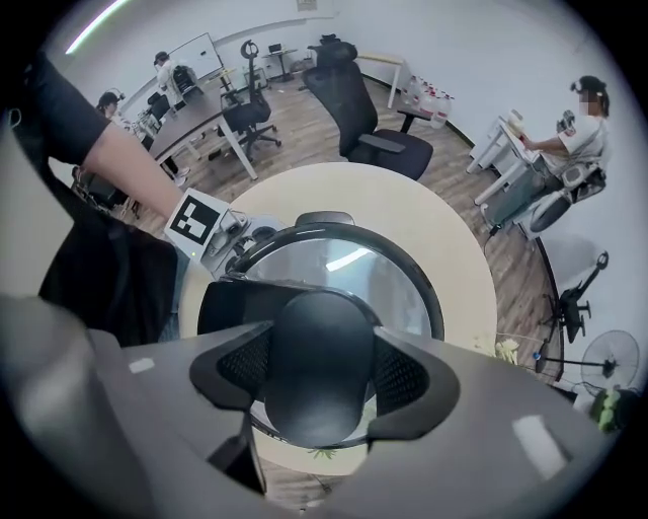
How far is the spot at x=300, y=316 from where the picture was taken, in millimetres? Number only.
83
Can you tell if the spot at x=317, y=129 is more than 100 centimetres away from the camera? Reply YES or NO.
YES
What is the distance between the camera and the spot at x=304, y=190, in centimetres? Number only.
44.7
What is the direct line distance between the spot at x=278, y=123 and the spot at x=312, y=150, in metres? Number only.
0.909
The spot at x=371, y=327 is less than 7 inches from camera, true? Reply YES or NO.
YES
